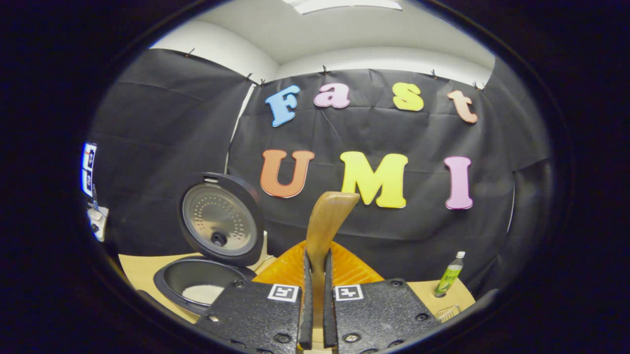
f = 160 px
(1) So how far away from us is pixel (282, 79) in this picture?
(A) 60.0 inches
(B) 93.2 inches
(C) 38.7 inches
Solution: C
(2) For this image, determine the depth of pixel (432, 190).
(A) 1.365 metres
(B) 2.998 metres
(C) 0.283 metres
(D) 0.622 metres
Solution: D
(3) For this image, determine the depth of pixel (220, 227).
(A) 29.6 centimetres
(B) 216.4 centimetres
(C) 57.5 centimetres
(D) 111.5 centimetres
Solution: A
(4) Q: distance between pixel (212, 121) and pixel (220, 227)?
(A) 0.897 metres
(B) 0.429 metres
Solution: A
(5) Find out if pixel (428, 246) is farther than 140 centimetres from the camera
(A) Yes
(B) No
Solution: B
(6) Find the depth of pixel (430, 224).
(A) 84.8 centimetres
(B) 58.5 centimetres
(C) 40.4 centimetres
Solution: B
